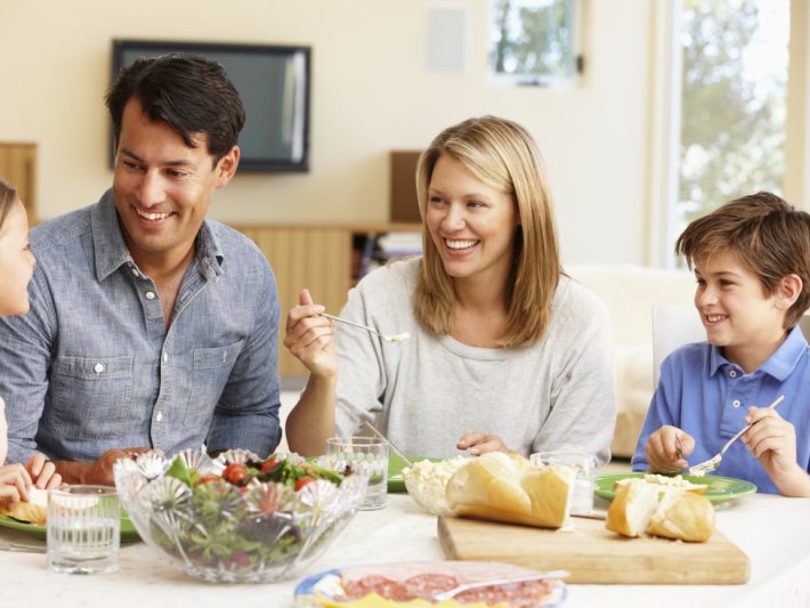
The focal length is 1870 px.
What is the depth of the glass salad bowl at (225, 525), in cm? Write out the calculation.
Endpoints: (113, 481), (367, 483)
Actual span: about 24.4 cm
Apparent span = sqrt((367 - 113)^2 + (483 - 481)^2) = 254 px
Depth = focal length * actual span / apparent span = 1870 * 24.4 / 254 = 179.6 cm
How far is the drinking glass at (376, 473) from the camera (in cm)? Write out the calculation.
Endpoints: (360, 436), (360, 510)
Actual span: about 8.5 cm
Apparent span = 510 - 436 = 74 px
Depth = focal length * actual span / apparent span = 1870 * 8.5 / 74 = 214.8 cm
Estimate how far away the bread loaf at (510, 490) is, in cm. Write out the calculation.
Endpoints: (448, 480), (571, 498)
Actual span: about 13.3 cm
Apparent span = sqrt((571 - 448)^2 + (498 - 480)^2) = 124 px
Depth = focal length * actual span / apparent span = 1870 * 13.3 / 124 = 200.6 cm
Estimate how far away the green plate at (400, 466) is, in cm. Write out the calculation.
Endpoints: (388, 460), (438, 460)
Actual span: about 6.5 cm
Apparent span = 438 - 388 = 50 px
Depth = focal length * actual span / apparent span = 1870 * 6.5 / 50 = 243.1 cm
